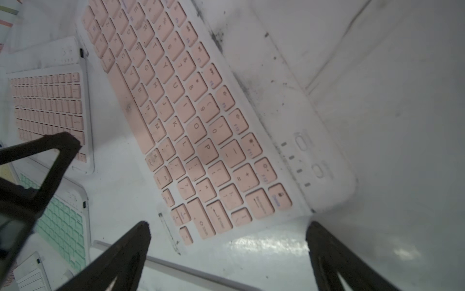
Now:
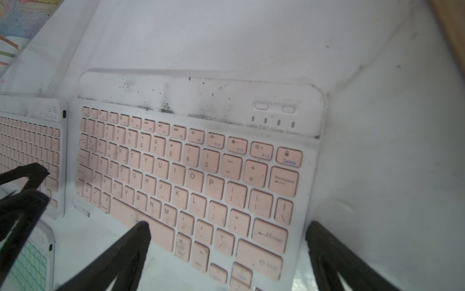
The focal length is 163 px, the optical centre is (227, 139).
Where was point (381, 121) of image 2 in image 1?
out of view
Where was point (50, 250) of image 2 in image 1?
[84, 208]
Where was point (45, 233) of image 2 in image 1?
[77, 191]
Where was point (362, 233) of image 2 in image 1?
out of view
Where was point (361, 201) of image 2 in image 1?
out of view
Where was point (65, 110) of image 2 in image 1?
[81, 49]
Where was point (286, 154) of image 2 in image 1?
moved
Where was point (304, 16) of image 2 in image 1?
out of view
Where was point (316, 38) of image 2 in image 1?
out of view
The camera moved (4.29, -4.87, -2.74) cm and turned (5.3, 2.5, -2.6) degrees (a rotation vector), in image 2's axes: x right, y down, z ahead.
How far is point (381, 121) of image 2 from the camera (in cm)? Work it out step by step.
In image 1: out of view, so can't triangulate
Depth by eye ≈ 8.4 cm
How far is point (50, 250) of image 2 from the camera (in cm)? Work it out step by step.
In image 1: (84, 208)
Lens distortion: small, but non-square pixels can throw off triangulation
Depth by eye ≈ 22.4 cm
